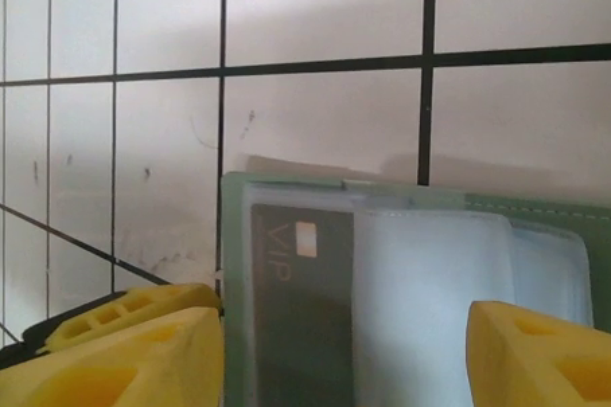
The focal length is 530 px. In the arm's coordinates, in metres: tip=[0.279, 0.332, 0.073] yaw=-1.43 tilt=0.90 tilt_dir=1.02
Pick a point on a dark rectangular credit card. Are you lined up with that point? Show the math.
Dark rectangular credit card: at (302, 245)
Spot straight below the gripper: (475, 288)
Gap right in the image ≈ -0.065 m
Gap up in the image ≈ 0.004 m
Image right, in the arm's axes = (cos(yaw), sin(yaw)) = (cos(-1.43), sin(-1.43)) = (0.140, -0.990)
Image up, in the arm's axes = (-sin(yaw), cos(yaw)) = (0.990, 0.140)
Move = gap right × image right + gap up × image up = -0.065 × (0.140, -0.990) + 0.004 × (0.990, 0.140) = (-0.005, 0.065) m
Target = tip + move = (0.279, 0.332) + (-0.005, 0.065) = (0.274, 0.397) m
Length of the move = √((-0.005)² + 0.065²) = 0.065 m
Lined up (within 0.02 m)? 0.065 ≥ 0.02, so no
